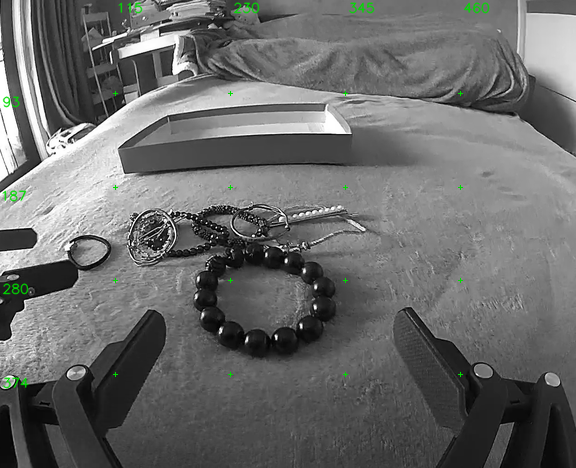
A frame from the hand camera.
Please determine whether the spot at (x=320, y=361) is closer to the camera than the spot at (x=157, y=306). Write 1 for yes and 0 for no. 1
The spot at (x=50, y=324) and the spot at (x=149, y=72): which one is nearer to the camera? the spot at (x=50, y=324)
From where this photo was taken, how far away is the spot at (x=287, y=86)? 34.5 in
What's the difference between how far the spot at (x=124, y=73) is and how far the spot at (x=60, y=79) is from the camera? 18.4 in
